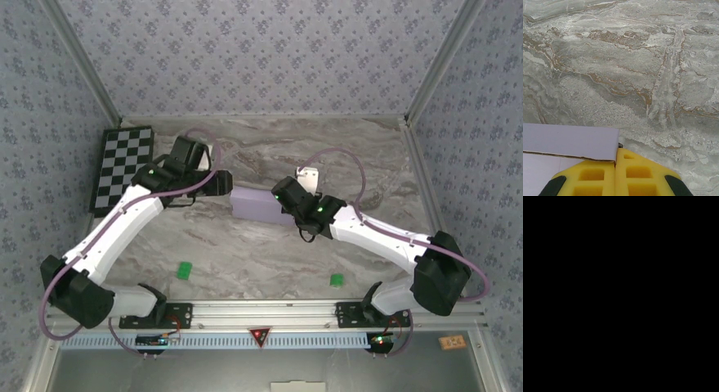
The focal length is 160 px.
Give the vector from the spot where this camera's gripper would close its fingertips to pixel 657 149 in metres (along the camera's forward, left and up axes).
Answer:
(0.143, -0.057, -0.040)

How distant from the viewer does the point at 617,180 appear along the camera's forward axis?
61 millimetres

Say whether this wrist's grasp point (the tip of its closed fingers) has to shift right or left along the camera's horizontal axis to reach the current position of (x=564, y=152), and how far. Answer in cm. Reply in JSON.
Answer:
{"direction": "left", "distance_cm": 2.7}

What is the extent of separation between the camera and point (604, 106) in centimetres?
26.5

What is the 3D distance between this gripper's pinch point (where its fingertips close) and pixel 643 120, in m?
0.164

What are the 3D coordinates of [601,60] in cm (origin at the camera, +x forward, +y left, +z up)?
(30.0, 3.7, 7.0)

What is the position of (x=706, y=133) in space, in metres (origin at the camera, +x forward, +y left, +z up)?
(0.241, -0.127, -0.052)

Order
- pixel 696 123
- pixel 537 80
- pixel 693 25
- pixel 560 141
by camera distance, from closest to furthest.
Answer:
pixel 560 141 → pixel 696 123 → pixel 537 80 → pixel 693 25

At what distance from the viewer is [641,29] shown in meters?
0.322

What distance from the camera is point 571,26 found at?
1.105 feet

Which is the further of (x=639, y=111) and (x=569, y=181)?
(x=639, y=111)

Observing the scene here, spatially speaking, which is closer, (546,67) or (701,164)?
(701,164)

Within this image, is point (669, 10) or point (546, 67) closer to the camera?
point (546, 67)

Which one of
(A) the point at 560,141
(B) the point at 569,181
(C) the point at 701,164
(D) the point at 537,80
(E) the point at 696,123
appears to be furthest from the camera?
(D) the point at 537,80

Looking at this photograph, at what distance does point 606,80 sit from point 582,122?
82 millimetres

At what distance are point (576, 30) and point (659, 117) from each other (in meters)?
0.244

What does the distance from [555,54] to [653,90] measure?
0.204 metres

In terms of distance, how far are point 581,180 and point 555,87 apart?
0.814 ft

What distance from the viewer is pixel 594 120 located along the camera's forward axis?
257 millimetres

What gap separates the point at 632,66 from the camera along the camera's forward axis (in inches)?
11.45

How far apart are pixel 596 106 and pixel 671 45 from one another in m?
0.180

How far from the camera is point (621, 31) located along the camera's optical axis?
0.323 meters

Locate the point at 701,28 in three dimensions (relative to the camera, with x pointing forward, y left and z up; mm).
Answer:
(314, -155, 134)

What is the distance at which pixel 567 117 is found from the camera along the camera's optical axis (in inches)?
10.32

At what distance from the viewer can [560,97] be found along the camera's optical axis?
27.6 cm

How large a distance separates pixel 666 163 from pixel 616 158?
0.175 meters

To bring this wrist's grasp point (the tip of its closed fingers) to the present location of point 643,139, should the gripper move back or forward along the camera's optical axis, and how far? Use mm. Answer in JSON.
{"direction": "forward", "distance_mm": 149}
